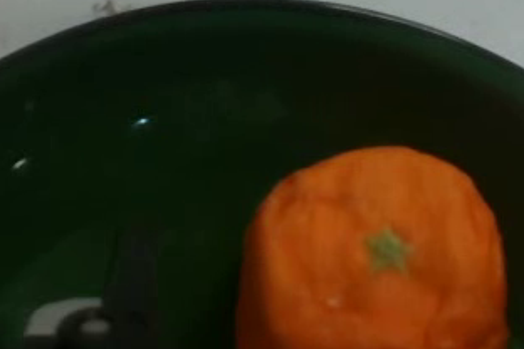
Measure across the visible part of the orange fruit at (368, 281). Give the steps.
Actual size ≈ 5.2 cm
Edges: (239, 285), (506, 277)
Size in pixels = sqrt((506 - 239)^2 + (285 - 277)^2) = 267 px
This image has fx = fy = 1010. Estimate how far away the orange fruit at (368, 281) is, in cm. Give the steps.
Depth = focal length * actual size / size in pixels = 1010 * 5.2 / 267 = 19.7 cm
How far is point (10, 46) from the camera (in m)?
0.277
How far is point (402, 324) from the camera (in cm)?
18.6
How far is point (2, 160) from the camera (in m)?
0.241
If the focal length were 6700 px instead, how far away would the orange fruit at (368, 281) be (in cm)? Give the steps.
Depth = focal length * actual size / size in pixels = 6700 * 5.2 / 267 = 130.5 cm
